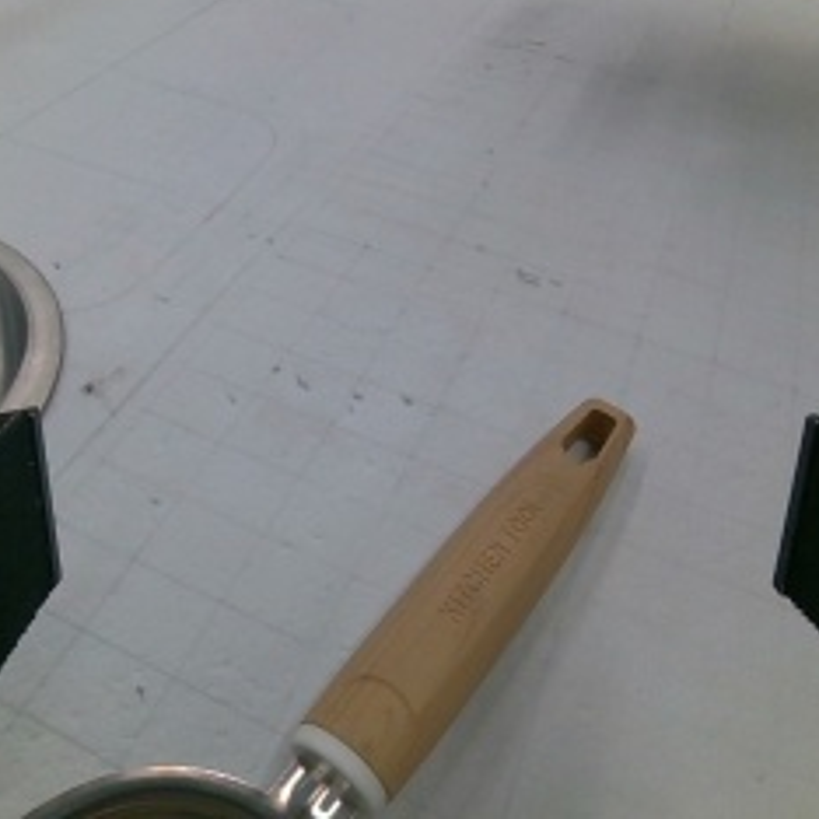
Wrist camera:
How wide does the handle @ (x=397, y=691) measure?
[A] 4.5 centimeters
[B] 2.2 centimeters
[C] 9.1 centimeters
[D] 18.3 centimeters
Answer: [B]
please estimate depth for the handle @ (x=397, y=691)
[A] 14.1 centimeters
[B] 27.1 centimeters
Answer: [A]
